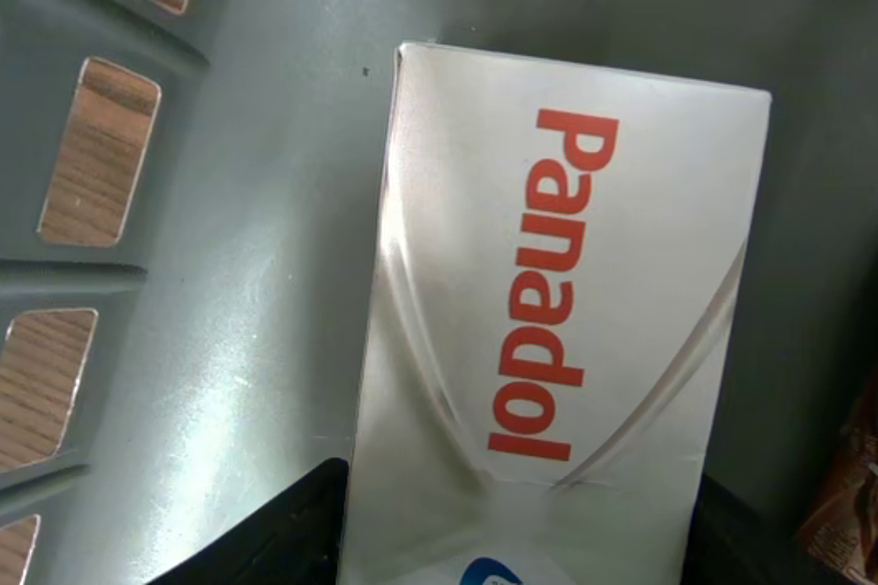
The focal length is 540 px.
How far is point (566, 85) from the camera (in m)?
0.068
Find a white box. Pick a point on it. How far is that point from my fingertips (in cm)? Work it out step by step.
Where the fingertips would meet: at (496, 488), depth ~ 9.5 cm
White box: at (574, 171), depth ~ 6.9 cm
Ahead = object depth - fingertip depth = 6.9 - 9.5 = -2.6 cm
Right of the fingertips ~ 1.0 cm
Down from the fingertips ~ -5.0 cm
Total distance = sqrt(ahead**2 + right**2 + down**2) = sqrt((-2.6)**2 + 1.0**2 + (-5.0)**2) = 5.7 cm
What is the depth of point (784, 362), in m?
0.095
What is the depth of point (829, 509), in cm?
9.0
